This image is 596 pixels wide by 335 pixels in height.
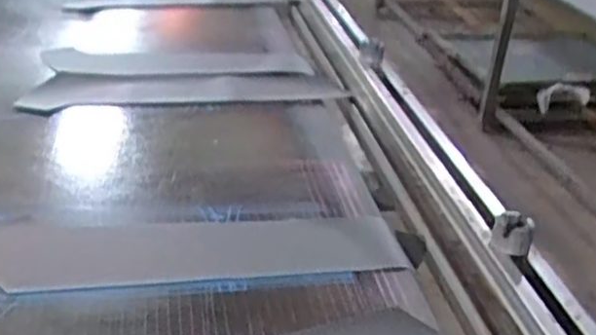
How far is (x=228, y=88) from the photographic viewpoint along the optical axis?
3.472ft

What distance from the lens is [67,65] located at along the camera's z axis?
3.915 feet

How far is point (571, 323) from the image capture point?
576mm

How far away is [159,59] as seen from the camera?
117.6cm

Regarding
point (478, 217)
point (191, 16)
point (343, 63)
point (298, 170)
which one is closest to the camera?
point (478, 217)

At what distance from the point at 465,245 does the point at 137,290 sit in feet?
1.102

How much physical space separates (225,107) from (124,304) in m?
0.445

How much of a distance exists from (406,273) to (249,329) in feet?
0.566

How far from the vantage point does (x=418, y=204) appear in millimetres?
814

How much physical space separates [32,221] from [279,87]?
450 mm

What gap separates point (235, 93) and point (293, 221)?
0.382m

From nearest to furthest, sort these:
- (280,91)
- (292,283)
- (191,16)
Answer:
(292,283) → (280,91) → (191,16)

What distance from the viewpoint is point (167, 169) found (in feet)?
2.687

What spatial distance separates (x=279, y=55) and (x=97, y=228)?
565 mm

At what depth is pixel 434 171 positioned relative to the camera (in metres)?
0.833

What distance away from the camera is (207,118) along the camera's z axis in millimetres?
962

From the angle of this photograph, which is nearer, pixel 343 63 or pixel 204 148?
pixel 204 148

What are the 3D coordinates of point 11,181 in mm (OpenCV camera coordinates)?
(-328, 16, 772)

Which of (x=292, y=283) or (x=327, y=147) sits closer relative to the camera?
(x=292, y=283)

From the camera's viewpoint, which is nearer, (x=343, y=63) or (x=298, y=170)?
(x=298, y=170)

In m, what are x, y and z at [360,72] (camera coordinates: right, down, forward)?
(0.106, -0.160, 1.141)

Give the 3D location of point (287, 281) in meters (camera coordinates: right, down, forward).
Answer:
(-0.010, 0.108, 0.636)

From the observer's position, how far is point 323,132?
962 millimetres
